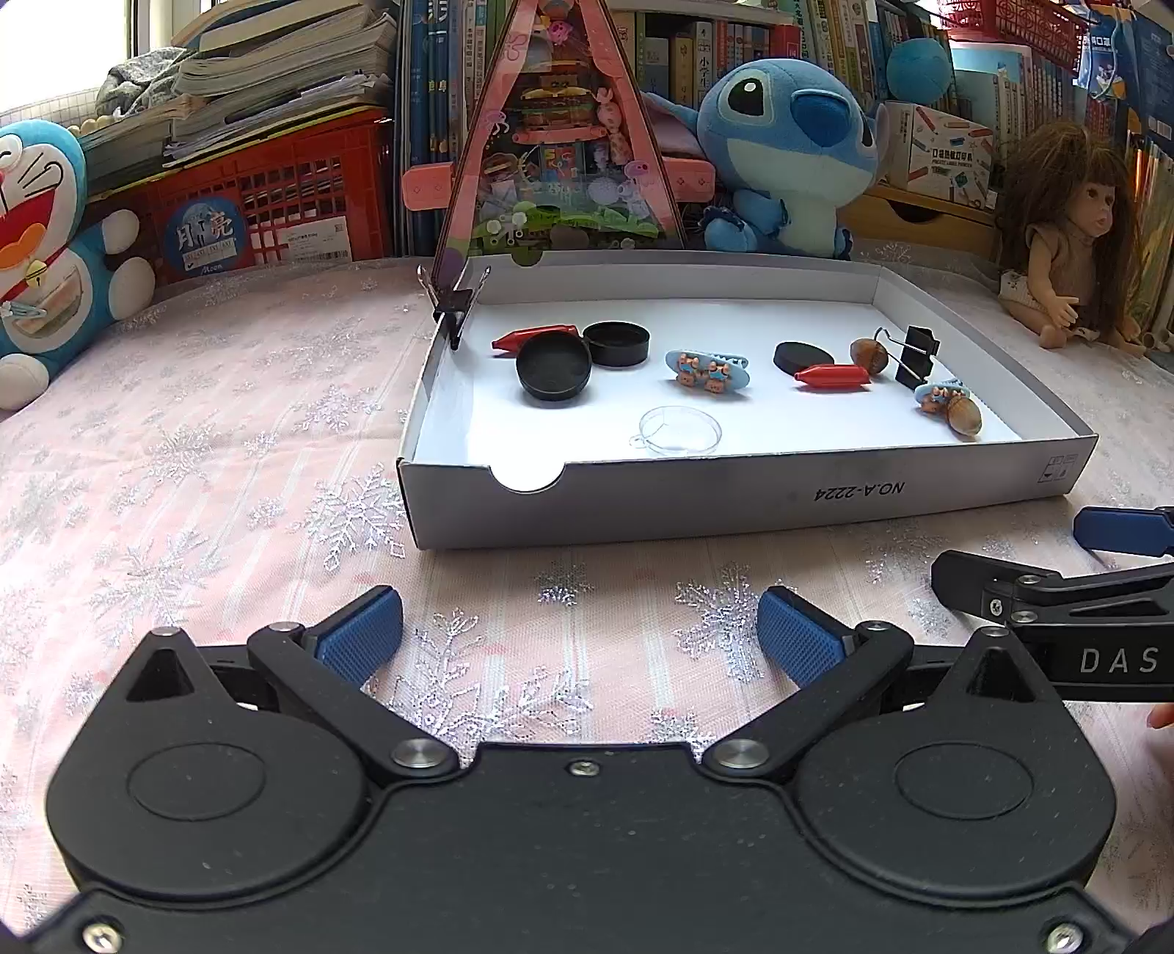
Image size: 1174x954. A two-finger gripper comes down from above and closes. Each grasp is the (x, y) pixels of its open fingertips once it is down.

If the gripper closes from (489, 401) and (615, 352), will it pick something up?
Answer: No

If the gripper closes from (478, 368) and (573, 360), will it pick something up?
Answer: No

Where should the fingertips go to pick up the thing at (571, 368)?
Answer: [[495, 381], [611, 378]]

